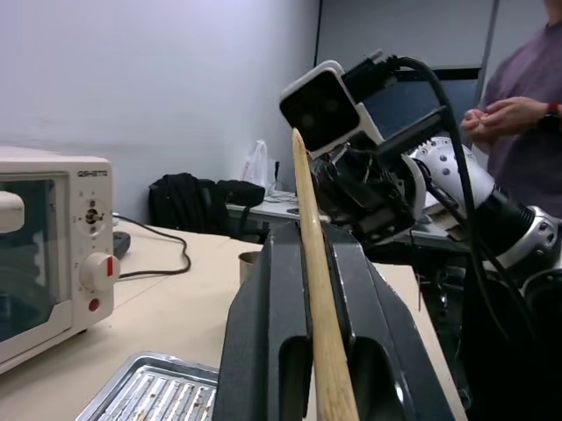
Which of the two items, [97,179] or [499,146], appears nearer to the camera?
[97,179]

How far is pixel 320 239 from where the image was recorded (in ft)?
0.264

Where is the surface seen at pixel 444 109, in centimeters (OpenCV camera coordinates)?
(9.3, -5.8, 19.4)

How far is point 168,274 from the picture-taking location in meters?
0.577

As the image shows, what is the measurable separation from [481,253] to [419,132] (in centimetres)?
14.6

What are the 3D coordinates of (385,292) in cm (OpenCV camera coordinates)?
(2.1, 1.6, 6.8)

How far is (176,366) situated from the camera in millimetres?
327

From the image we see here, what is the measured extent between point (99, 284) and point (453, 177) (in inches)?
13.36

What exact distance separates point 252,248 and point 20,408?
20.62 inches

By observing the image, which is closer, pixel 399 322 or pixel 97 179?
pixel 399 322

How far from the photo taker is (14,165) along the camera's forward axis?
0.273 m

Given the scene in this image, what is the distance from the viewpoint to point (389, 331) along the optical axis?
0.061 m

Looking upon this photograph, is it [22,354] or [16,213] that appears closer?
[16,213]

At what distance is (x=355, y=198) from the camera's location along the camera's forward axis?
0.217 metres

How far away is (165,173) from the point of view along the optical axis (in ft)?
3.818

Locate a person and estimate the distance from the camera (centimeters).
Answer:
(527, 114), 85.2 centimeters

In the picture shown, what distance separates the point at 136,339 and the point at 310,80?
329mm

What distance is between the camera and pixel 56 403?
0.281m
